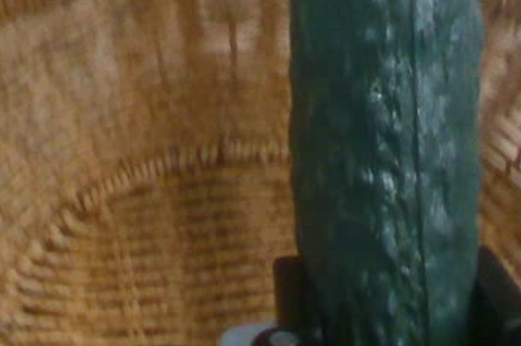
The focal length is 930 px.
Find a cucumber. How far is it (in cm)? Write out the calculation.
Location: (388, 136)
Edges: (291, 116), (476, 115)
Size in the image = √((476 − 291)² + (116 − 115)²) = 185 px
Physical size ≈ 3.0 cm
Depth = focal length × physical size / size in the image = 930 × 3.0 / 185 = 15.1 cm
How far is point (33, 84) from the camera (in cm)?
27.0
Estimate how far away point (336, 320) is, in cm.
15.3
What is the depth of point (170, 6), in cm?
26.7
